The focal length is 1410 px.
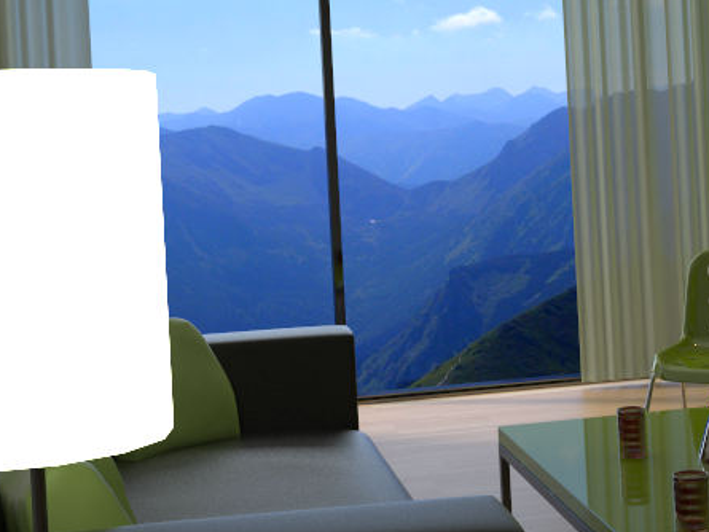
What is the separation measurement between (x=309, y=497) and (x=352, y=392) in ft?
3.12

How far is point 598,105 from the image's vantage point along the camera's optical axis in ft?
21.3

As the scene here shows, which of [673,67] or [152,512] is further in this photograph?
[673,67]

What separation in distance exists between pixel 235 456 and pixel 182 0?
921 centimetres

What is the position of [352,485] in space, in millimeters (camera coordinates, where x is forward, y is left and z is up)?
(3411, -1, -514)

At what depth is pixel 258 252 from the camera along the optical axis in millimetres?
12714

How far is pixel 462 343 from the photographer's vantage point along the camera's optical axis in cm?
1287

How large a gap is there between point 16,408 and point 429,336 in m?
11.5

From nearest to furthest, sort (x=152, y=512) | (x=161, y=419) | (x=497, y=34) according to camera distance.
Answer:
(x=161, y=419), (x=152, y=512), (x=497, y=34)

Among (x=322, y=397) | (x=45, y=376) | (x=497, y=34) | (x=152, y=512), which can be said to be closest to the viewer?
(x=45, y=376)

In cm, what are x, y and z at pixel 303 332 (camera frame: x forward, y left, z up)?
(429, 15, -19)

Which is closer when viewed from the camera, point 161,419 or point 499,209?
point 161,419

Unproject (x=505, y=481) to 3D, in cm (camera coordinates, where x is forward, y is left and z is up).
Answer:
(406, -43, -61)

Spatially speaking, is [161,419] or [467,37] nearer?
[161,419]

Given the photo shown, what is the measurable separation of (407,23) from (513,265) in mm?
2392

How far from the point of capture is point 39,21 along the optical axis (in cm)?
624

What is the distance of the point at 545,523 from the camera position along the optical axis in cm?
432

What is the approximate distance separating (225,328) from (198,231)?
0.89 meters

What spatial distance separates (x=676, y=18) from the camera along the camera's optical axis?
6509mm

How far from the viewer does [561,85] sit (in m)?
12.5

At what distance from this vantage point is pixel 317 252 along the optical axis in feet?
41.9

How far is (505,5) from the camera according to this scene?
12.6 metres

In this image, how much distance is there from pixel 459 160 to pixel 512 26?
4.27 feet
